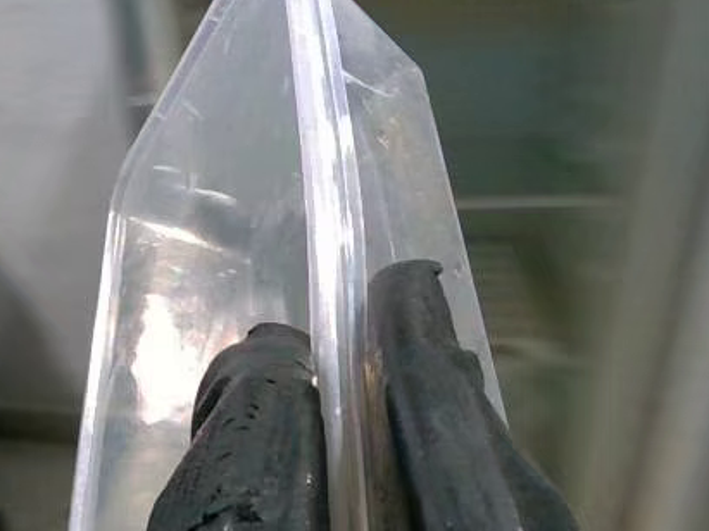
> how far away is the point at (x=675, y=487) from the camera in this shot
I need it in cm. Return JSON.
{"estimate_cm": 56.5}
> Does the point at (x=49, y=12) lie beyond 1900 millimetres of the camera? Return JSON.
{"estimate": false}
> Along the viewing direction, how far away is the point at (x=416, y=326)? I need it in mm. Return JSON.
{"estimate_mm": 79}
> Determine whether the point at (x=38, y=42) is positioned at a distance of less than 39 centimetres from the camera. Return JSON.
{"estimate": false}
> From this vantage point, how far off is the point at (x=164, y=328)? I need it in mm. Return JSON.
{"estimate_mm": 199}
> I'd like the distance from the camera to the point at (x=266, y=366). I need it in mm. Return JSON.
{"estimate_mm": 77}
